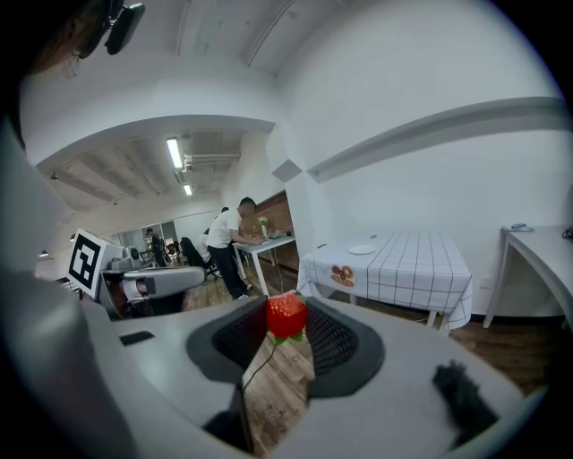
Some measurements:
i need the depth for the small red strawberry at (286,315)
No need to be exact.
Answer:
0.1 m
So how far away from us is the plate at (363,250) in this picture? No need to be exact.
Answer:
0.7 m
distance camera point (404,302)
No need to be exact.
Answer:
0.4 m
How much farther off is point (175,253) than point (260,241)? No need to be exact.
Answer:
2.9 m
Is point (219,173) further away from the camera than point (286,278)?
Answer:
yes
which one closer to camera, point (235,176) or point (397,168)?
Answer:
point (397,168)
